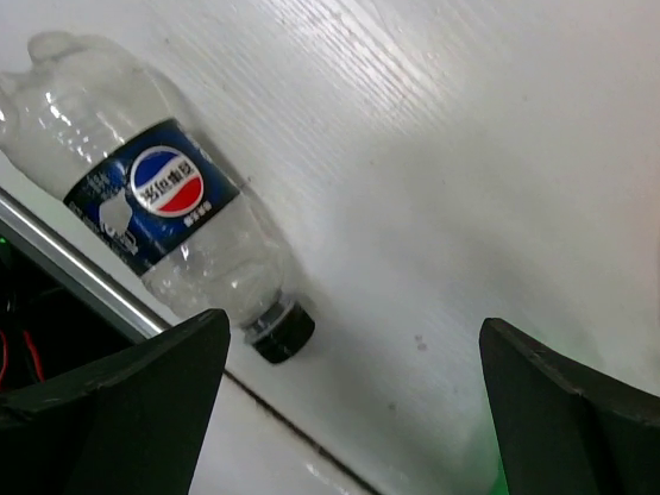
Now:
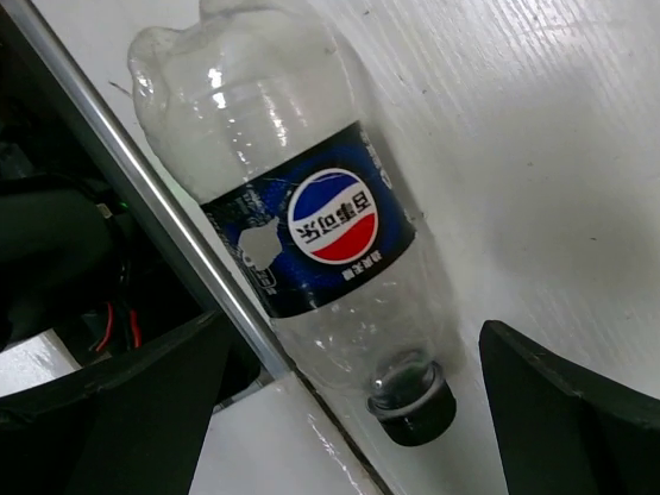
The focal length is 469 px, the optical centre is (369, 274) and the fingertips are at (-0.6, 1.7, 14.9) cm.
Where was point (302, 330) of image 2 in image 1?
[164, 275]
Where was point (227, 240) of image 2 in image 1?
[90, 220]
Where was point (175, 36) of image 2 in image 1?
[16, 78]
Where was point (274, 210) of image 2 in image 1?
[119, 183]
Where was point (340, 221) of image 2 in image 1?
[171, 183]
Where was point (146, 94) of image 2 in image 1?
[0, 123]
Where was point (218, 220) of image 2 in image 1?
[79, 205]
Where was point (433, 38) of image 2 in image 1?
[219, 49]
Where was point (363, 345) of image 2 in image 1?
[214, 277]
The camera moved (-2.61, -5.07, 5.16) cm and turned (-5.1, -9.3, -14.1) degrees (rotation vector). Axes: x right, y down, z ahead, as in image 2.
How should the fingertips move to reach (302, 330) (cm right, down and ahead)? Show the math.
Match in image 1: (164, 275)
Lens distortion: small
With the camera's turn undone = (164, 275) rotated by (5.1, 9.3, 14.1) degrees = (258, 196)
Disparity in y = 196 - 330 = -134 px
Pixels from centre = 196 - 274 = -78 px
Depth = (focal length * move down - pixels from centre * move ahead) / disparity = (469 * (-5.07) - (-78) * 5.16) / (-134) = (-2377.83 - (-402.48)) / (-134) = -1975.35 / (-134) = 14.7 cm
Right of the camera = (x - centre x) * depth / focal length = (302 - 369) * 14.7 / 469 = -2.1 cm
Down from the camera = (y - centre y) * depth / focal length = (330 - 274) * 14.7 / 469 = 1.8 cm
From the fingertips = (right, down, depth) - fingertips = (-2.1, 1.8, 14.7) - (-0.6, 1.7, 14.9) = (-1.5, 0.1, -0.2) cm
Between the fingers? yes
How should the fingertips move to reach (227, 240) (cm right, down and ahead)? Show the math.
Match in image 1: (90, 220)
Lens distortion: small
With the camera's turn undone = (90, 220) rotated by (5.1, 9.3, 14.1) degrees = (204, 129)
Disparity in y = 129 - 240 = -111 px
Pixels from centre = 129 - 274 = -145 px
Depth = (focal length * move down - pixels from centre * move ahead) / disparity = (469 * (-5.07) - (-145) * 5.16) / (-111) = (-2377.83 - (-748.2)) / (-111) = -1629.63 / (-111) = 14.7 cm
Right of the camera = (x - centre x) * depth / focal length = (227 - 369) * 14.7 / 469 = -4.5 cm
Down from the camera = (y - centre y) * depth / focal length = (240 - 274) * 14.7 / 469 = -1.1 cm
From the fingertips = (right, down, depth) - fingertips = (-4.5, -1.1, 14.7) - (-0.6, 1.7, 14.9) = (-3.9, -2.8, -0.2) cm
Between the fingers? no
